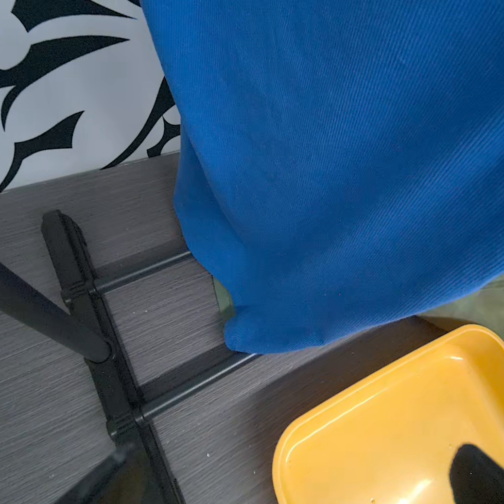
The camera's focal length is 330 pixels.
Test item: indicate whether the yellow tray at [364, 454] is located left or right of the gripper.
Right.
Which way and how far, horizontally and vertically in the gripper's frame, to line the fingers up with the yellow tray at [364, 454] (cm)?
Right: 9.3 centimeters / down: 28.0 centimeters.
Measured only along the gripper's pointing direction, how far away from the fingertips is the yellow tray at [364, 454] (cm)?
Roughly 21.2 centimeters.
